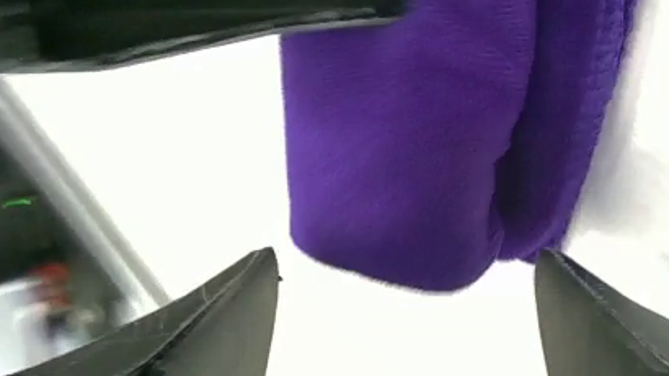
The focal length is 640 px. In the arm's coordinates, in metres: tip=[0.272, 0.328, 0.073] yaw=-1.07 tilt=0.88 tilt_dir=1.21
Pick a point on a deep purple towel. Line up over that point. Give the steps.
Deep purple towel: pixel (443, 128)
Going straight down, the gripper lands at: (444, 247)
Error right in the picture ≈ 0.003 m
Error up in the picture ≈ 0.031 m
Picture right, in the arm's axes = (cos(yaw), sin(yaw)) = (cos(-1.07), sin(-1.07)) = (0.480, -0.877)
Picture up, in the arm's axes = (-sin(yaw), cos(yaw)) = (0.877, 0.480)
Move = error right × picture right + error up × picture up = 0.003 × (0.480, -0.877) + 0.031 × (0.877, 0.480) = (0.029, 0.012) m
Target = tip + move = (0.272, 0.328) + (0.029, 0.012) = (0.301, 0.340) m
Length of the move = √(0.029² + 0.012²) = 0.031 m
Lined up to begin with (within 0.02 m)? 0.031 ≥ 0.02, so no
